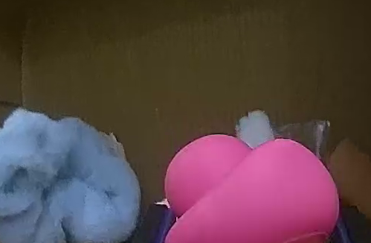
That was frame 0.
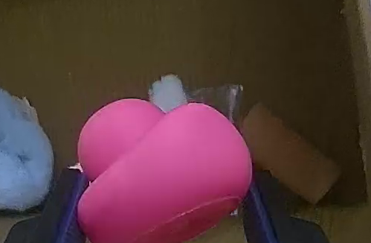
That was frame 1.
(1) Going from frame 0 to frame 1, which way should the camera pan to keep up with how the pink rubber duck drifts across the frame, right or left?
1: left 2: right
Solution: 1
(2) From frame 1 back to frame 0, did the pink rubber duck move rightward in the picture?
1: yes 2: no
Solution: 1
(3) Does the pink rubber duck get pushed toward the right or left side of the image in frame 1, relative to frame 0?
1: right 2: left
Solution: 2
